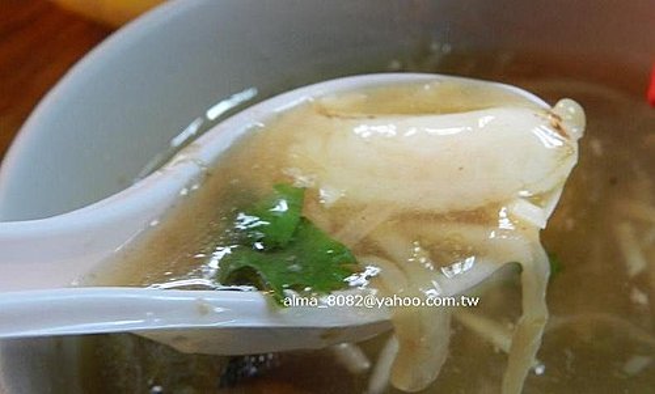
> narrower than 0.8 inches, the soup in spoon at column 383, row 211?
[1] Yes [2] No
[2] No
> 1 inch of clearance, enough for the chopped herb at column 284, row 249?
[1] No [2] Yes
[2] Yes
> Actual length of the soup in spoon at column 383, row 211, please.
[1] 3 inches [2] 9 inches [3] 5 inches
[1] 3 inches
